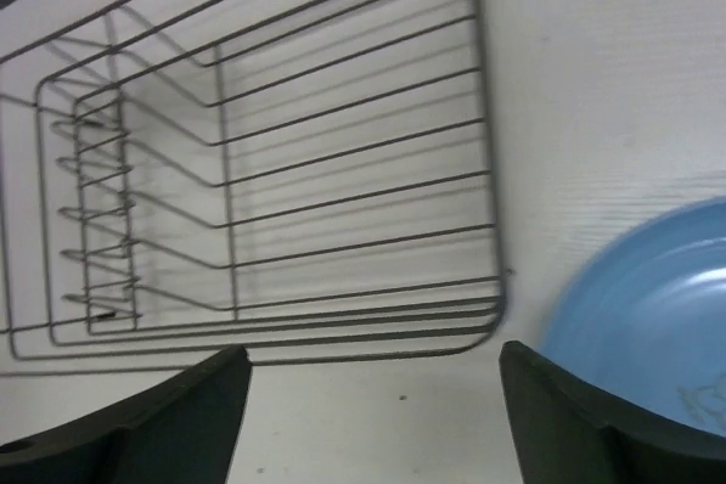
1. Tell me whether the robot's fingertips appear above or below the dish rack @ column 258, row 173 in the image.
below
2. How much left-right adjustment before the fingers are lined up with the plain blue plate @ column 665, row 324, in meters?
right 0.144 m
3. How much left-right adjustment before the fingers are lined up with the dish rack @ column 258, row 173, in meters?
left 0.094 m
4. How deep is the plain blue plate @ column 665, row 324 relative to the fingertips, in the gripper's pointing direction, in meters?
0.060 m
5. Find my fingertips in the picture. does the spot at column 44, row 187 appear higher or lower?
higher
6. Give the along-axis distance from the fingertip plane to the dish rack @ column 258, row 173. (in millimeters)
219 mm
